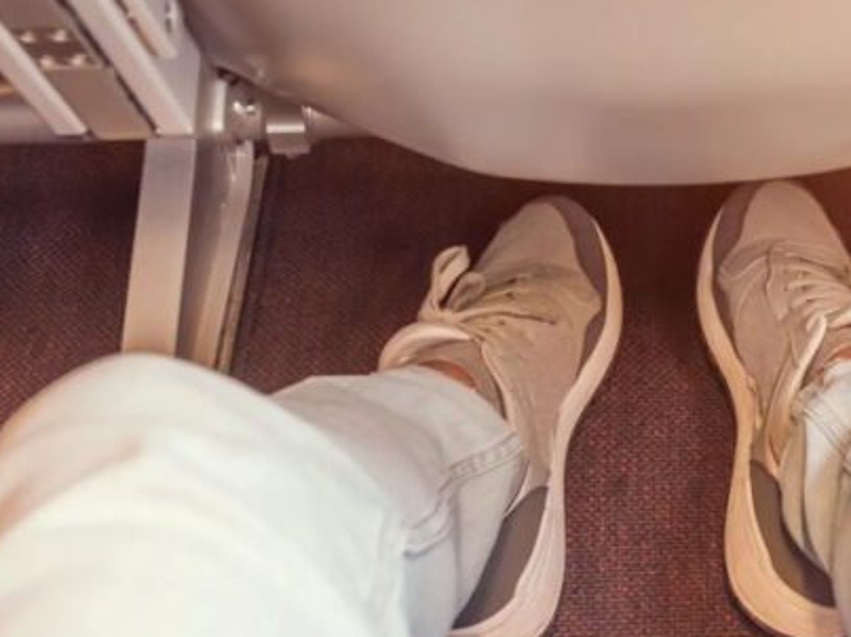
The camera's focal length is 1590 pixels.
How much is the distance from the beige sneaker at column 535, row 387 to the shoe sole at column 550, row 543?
~8.9 cm

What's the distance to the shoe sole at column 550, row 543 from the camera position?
I'd say 91.3 cm.

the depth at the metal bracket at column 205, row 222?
Roughly 92.9 cm from the viewpoint.

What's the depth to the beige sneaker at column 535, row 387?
It's 92.2 cm away.

